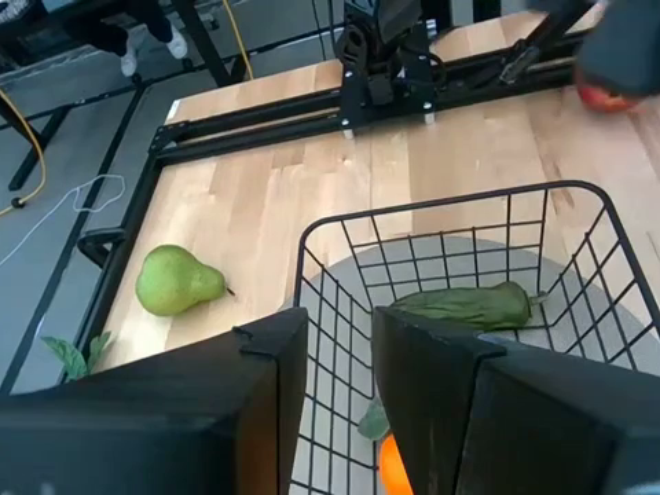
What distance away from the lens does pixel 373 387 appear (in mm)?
423

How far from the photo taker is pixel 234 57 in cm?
302.2

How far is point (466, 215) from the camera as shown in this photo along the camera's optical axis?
50.0cm

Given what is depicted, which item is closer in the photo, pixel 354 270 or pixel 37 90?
pixel 354 270

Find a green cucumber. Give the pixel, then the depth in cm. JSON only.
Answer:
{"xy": [462, 305], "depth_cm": 41.1}

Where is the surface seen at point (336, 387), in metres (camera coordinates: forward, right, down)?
(0.426, 0.005, 0.134)

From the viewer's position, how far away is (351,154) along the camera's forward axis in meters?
0.617

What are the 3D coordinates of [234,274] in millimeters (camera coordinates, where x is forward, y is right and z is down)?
(558, -122, 34)

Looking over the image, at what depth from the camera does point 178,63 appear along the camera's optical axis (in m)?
3.566

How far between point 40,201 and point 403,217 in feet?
10.572

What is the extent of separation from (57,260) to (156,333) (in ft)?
7.757

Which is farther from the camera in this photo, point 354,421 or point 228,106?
point 228,106

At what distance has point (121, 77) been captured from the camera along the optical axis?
3697 mm

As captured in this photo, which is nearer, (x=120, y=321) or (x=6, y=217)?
(x=120, y=321)

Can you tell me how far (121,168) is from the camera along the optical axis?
2.883 m

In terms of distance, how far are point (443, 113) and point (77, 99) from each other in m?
4.035

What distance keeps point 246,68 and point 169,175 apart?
7.964 ft

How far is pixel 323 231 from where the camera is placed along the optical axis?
0.550 meters
